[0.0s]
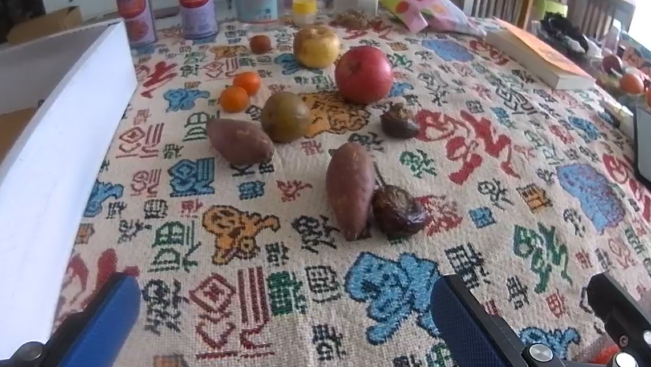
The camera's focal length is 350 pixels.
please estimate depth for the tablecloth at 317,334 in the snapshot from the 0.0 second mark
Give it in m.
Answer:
0.205
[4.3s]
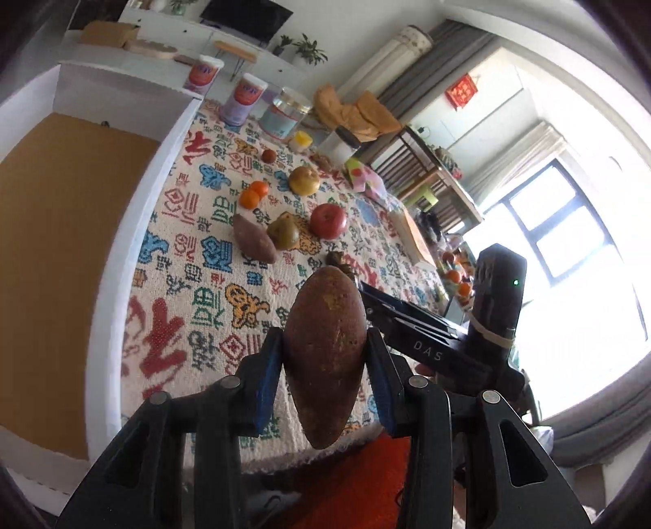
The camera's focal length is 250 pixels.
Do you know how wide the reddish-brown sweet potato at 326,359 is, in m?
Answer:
0.037
